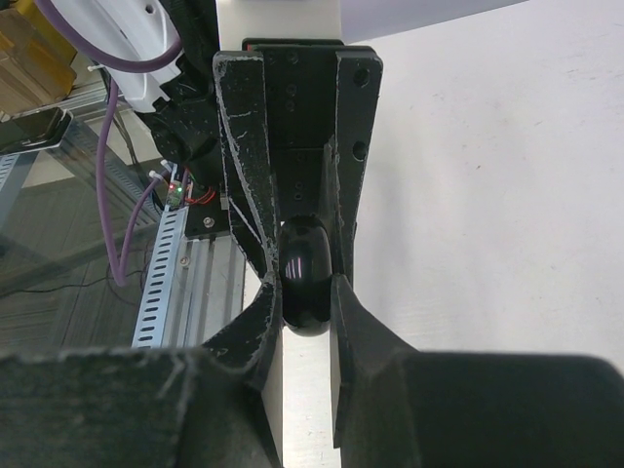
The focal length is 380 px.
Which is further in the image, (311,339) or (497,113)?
(497,113)

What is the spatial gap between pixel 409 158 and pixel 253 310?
15.33 inches

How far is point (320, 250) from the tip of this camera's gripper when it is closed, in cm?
1.6

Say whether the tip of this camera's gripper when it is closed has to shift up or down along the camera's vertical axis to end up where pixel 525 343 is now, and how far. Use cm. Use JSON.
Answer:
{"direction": "down", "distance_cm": 7.3}

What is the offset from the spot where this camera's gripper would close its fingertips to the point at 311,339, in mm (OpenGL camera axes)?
(-1, -82, -218)

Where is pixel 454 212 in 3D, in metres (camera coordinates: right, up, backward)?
(0.149, 0.026, -0.400)

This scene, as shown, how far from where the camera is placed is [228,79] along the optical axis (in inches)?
6.37

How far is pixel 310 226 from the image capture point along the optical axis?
0.15m

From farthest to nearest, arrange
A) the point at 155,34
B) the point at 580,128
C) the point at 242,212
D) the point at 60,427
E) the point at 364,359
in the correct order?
the point at 580,128 > the point at 155,34 > the point at 242,212 > the point at 364,359 > the point at 60,427

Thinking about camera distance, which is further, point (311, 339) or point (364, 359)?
point (311, 339)

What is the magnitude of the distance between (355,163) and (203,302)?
0.30 meters

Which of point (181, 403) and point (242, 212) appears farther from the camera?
point (242, 212)

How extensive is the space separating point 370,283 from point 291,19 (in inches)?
10.35

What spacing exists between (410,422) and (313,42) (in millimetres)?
181

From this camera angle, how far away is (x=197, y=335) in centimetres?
40.6

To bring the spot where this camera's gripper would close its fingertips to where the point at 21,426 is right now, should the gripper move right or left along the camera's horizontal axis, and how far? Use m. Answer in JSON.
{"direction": "left", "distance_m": 0.022}

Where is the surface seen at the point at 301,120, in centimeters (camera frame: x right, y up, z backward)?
(-0.6, 5.8, -18.9)

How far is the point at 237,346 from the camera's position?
0.258 feet

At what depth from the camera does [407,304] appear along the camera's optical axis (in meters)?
0.36

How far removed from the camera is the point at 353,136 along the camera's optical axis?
178 mm

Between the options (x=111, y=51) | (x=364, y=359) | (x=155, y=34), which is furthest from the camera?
(x=111, y=51)

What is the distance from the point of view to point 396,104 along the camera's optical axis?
1.652 feet

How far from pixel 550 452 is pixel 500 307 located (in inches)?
13.67

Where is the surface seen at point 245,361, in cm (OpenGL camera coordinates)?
(-1.2, -2.3, -6.9)

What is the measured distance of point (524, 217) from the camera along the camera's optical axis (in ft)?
1.24

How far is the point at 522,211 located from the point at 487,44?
0.28 meters

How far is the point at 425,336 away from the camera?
342 mm
